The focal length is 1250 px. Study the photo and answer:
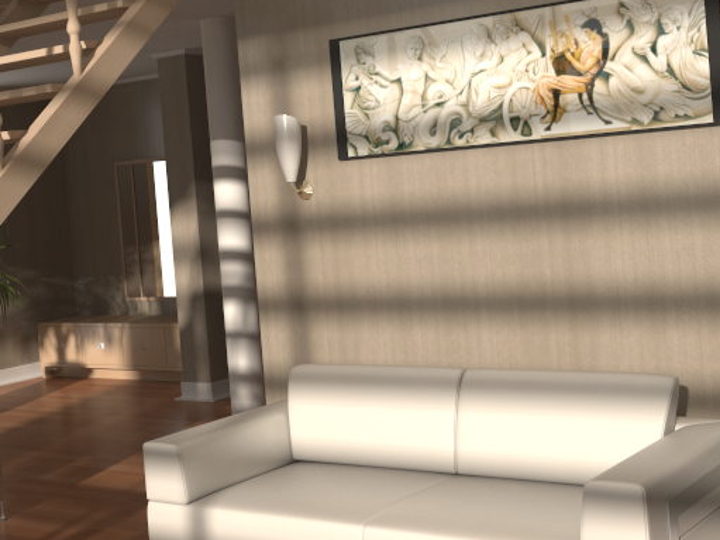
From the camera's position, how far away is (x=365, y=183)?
502 centimetres

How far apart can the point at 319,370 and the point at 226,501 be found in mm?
716

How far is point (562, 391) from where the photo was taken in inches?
164

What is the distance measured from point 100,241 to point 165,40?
309 cm

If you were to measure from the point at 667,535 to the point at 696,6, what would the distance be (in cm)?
178

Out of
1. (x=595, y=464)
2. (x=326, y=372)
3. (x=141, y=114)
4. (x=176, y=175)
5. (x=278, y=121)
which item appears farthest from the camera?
(x=141, y=114)

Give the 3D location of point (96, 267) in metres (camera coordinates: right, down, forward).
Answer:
(-2.24, -0.02, 10.47)

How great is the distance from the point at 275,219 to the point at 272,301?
0.35m

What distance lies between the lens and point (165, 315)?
10104 millimetres

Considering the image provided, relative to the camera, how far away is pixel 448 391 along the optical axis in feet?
14.4

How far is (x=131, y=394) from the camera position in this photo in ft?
29.6

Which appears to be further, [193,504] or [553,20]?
[553,20]

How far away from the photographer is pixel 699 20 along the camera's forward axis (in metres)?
4.25

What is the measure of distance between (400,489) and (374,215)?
1.27 m

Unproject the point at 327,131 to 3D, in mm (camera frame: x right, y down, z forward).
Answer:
(-133, -564, 5096)

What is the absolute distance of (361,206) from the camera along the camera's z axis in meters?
5.04

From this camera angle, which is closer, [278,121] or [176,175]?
[278,121]

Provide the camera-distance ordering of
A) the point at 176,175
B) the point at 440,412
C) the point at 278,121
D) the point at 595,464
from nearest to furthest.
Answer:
1. the point at 595,464
2. the point at 440,412
3. the point at 278,121
4. the point at 176,175

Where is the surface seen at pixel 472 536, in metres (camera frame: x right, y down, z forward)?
(0.32, 0.76, 3.67)

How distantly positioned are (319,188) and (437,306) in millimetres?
707

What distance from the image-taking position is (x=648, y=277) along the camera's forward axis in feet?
14.6

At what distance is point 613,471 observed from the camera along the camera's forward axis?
3.51 metres
